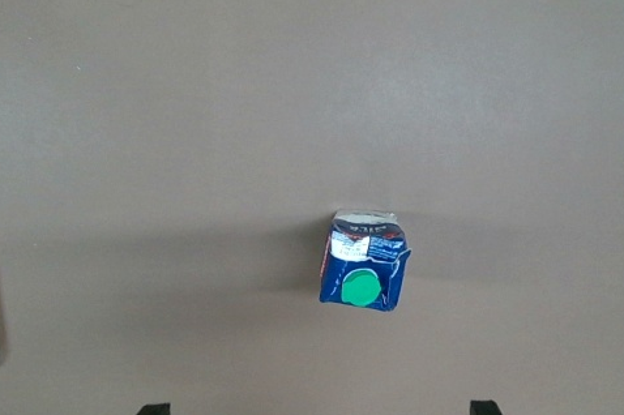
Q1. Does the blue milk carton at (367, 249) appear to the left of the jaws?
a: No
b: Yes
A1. a: No

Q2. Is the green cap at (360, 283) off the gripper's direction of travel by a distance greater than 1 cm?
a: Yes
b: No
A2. a: Yes

